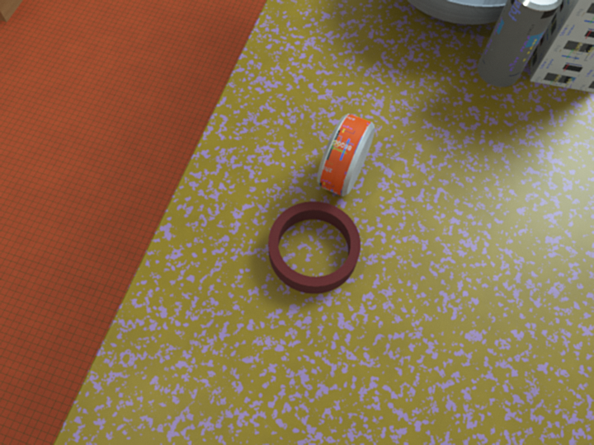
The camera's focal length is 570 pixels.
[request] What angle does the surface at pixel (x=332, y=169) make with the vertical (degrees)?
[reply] 32
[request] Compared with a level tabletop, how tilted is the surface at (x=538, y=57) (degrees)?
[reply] 90
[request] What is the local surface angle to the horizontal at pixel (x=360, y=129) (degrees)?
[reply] 13
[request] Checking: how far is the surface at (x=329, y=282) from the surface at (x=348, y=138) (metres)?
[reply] 0.15
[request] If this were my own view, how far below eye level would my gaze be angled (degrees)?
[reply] 65
